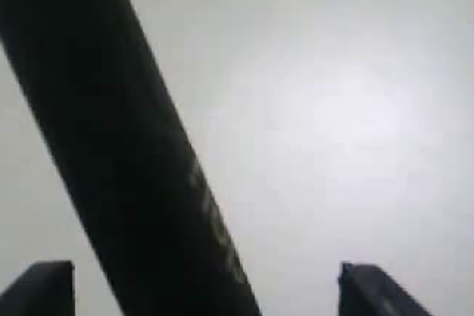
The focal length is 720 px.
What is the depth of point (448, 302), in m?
0.383
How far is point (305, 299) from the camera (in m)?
0.366
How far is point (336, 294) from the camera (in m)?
0.372
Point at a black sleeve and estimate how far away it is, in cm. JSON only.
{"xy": [136, 184], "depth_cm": 8.7}
